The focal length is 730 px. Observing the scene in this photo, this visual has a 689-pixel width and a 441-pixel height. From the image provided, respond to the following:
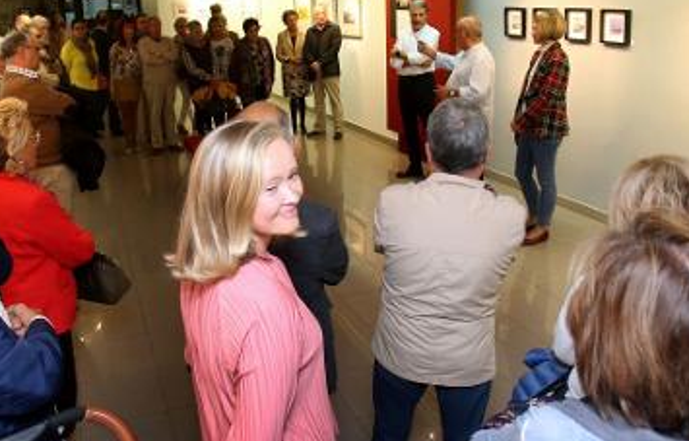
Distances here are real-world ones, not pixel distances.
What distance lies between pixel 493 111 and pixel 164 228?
3.63m

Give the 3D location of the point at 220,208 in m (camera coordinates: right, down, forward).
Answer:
(-0.25, -0.02, 1.49)

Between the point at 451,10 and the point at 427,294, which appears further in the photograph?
the point at 451,10

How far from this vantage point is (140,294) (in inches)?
200

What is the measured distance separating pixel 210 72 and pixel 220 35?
471 millimetres

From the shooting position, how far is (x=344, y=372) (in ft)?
13.0

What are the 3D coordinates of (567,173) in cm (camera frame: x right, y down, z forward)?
(209, -43, 693)

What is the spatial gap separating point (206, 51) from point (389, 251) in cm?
728

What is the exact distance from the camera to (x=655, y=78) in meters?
5.70

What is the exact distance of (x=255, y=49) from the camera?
369 inches

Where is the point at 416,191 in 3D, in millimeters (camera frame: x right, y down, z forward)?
(223, -90, 2293)

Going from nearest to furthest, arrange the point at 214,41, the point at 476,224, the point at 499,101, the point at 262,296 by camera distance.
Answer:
the point at 262,296 < the point at 476,224 < the point at 499,101 < the point at 214,41

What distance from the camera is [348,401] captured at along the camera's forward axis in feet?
11.9

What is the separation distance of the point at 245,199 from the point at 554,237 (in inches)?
200

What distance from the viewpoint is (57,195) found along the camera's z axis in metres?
4.47

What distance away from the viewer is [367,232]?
6.31 meters

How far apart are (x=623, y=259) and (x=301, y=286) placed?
1647 mm

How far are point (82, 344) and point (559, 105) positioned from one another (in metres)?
3.84

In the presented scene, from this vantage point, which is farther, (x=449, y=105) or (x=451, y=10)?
(x=451, y=10)

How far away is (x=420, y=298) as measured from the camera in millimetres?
2321

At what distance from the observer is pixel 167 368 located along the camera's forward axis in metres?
4.04

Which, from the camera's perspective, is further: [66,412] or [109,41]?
[109,41]

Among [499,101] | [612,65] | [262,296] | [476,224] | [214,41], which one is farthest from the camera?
[214,41]
